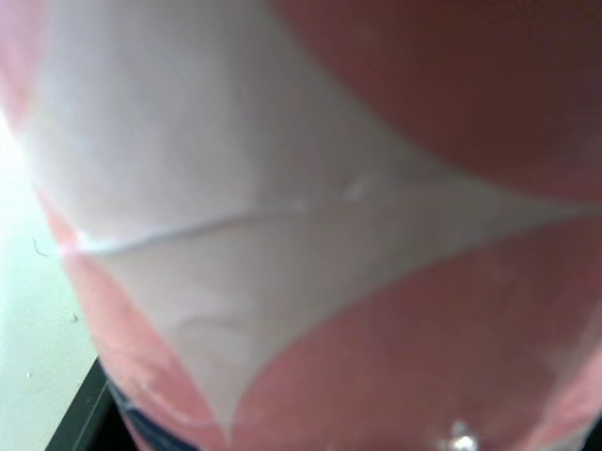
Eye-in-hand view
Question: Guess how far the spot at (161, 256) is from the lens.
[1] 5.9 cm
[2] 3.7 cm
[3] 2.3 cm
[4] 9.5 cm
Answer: [4]

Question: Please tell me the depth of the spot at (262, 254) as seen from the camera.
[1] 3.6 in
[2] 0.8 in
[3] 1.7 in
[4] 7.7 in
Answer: [1]

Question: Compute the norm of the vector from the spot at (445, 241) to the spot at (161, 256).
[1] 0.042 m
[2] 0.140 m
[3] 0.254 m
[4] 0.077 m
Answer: [4]

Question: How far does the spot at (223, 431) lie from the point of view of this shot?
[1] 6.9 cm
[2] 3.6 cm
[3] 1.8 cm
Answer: [1]

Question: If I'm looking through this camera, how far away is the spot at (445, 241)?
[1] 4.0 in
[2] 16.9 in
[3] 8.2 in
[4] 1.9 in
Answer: [1]

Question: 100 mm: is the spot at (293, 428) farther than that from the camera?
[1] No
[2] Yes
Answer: [1]

